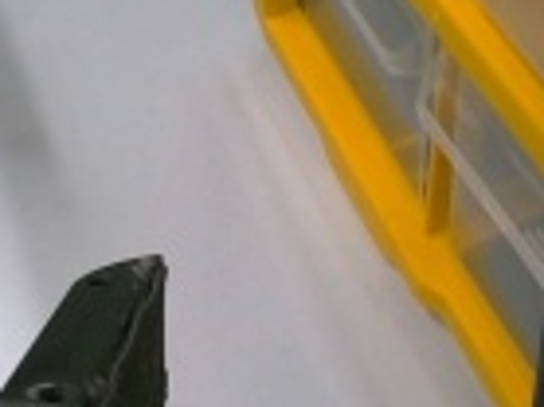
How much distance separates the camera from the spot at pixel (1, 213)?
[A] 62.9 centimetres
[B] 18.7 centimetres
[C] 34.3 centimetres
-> C
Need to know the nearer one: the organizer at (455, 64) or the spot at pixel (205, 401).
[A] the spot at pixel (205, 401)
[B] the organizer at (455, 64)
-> B
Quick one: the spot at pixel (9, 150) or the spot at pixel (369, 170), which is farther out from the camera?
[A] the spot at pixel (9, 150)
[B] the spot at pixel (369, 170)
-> A
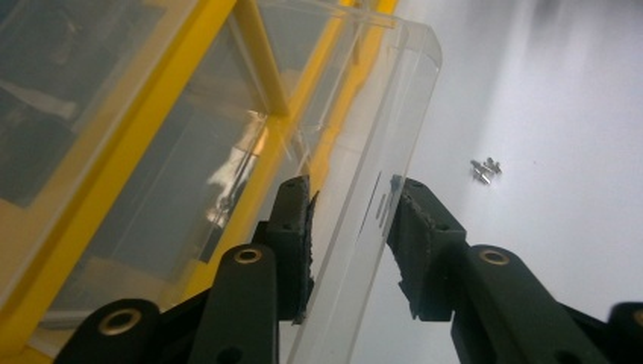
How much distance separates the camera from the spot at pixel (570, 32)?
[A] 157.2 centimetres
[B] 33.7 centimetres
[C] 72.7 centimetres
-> B
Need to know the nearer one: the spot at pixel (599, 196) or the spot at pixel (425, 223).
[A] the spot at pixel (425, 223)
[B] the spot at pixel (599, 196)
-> A
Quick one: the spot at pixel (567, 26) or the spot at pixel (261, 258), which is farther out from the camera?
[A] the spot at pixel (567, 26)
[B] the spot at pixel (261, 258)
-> A
